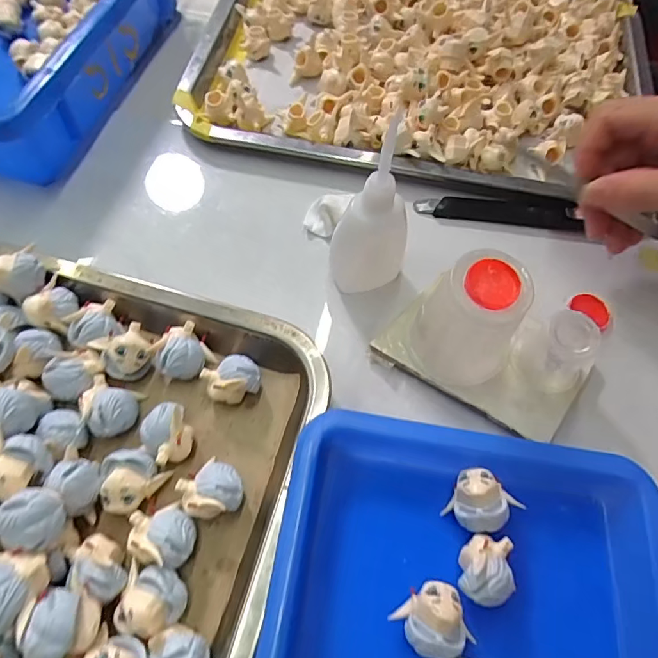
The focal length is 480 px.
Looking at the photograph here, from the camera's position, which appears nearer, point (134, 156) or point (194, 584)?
point (194, 584)

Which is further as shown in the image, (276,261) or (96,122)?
(96,122)

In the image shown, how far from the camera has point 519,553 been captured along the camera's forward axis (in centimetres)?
23.6

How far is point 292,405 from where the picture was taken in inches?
10.10

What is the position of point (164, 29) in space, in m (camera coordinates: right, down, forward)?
(-0.138, -0.250, 0.402)

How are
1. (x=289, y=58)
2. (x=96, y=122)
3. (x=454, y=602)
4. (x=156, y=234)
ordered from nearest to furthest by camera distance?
(x=454, y=602), (x=156, y=234), (x=96, y=122), (x=289, y=58)

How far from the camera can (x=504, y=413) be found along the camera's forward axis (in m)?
0.259

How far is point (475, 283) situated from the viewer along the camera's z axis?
0.226m

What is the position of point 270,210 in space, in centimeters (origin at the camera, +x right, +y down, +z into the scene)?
(-4.0, -8.0, 32.6)

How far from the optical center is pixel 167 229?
12.26 inches

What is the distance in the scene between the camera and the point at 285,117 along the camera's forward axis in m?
0.347

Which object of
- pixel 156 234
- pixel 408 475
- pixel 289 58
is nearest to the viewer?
pixel 408 475

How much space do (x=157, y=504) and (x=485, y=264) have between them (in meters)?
0.195

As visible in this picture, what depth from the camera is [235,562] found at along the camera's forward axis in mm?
224

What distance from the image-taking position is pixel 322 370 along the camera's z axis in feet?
0.831

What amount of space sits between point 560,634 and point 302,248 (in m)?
0.247

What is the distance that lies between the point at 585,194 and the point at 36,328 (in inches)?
12.11

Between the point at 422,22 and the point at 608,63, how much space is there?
15.3 cm

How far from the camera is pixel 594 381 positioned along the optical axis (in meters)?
0.279

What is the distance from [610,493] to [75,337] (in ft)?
0.929

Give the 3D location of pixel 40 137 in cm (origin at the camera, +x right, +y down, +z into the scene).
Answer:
(-17.8, -11.7, 29.6)

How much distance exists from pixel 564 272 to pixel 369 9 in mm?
264

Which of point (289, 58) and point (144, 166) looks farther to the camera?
point (289, 58)
